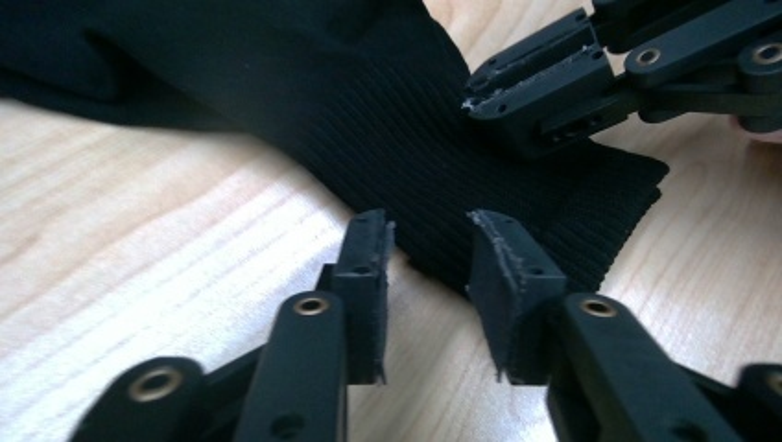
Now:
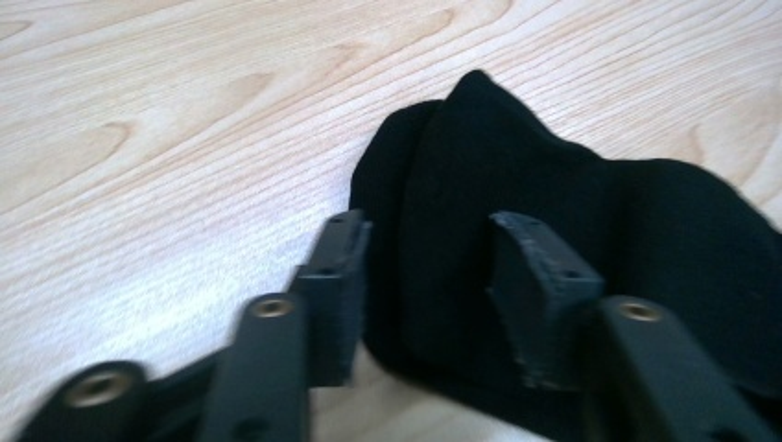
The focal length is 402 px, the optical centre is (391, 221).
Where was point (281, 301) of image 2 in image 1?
on the gripper
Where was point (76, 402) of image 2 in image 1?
on the gripper
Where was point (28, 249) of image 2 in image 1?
out of view
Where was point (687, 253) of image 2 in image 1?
[335, 137]
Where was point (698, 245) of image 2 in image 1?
[346, 129]
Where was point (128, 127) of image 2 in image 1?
out of view
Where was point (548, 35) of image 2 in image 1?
out of view
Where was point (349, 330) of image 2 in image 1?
on the gripper
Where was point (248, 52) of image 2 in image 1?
out of view
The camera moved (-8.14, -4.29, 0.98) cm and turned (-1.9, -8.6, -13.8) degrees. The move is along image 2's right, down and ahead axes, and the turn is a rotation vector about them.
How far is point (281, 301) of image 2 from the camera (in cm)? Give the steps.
Same point in image 1: it moves with the camera, so can't triangulate
Estimated depth ≈ 6.9 cm
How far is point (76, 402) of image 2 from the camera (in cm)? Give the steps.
Same point in image 1: it moves with the camera, so can't triangulate
Estimated depth ≈ 5.1 cm
